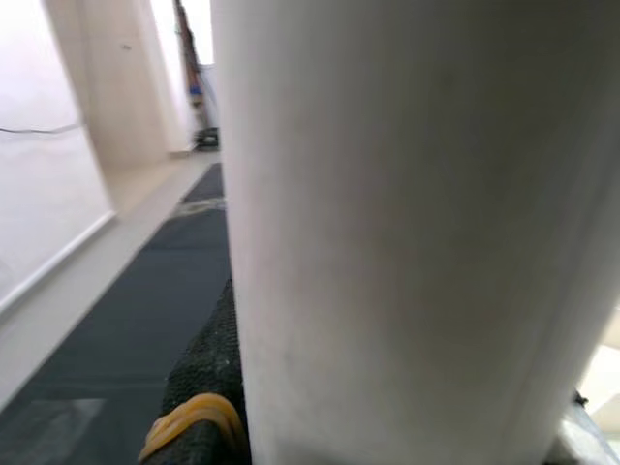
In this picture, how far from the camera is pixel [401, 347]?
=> 54 millimetres.
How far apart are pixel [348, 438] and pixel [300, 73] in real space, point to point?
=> 56 millimetres.
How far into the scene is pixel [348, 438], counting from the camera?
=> 64 millimetres.
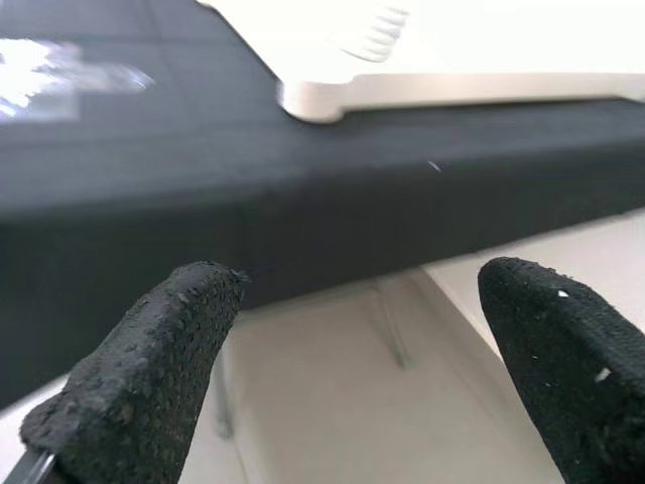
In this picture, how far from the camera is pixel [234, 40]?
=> 394 millimetres.
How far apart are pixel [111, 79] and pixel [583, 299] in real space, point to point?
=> 330 millimetres.
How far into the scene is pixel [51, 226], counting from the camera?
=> 213 millimetres.
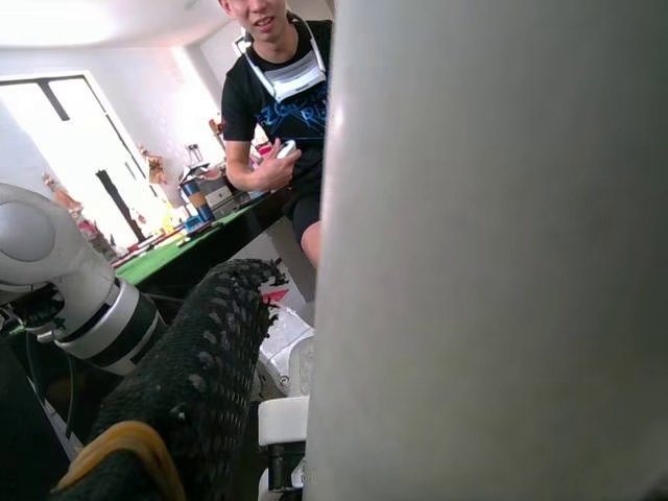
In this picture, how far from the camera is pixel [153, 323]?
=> 347 millimetres.
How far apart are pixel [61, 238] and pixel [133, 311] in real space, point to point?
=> 76 millimetres.
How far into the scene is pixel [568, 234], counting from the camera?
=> 39 millimetres.
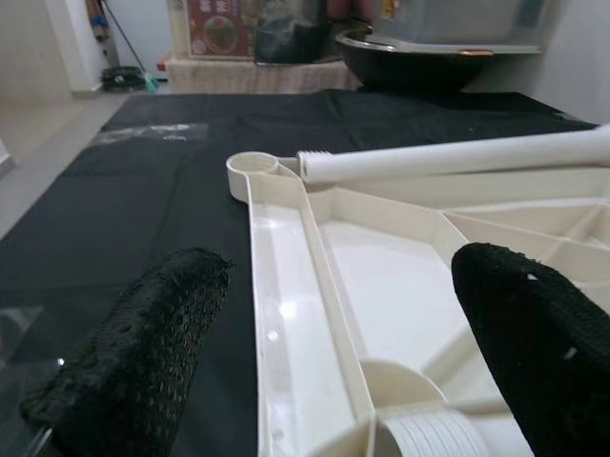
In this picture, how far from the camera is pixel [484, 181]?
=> 404 millimetres.
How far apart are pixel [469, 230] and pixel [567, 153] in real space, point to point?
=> 195 millimetres.
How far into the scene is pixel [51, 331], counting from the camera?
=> 257 millimetres.
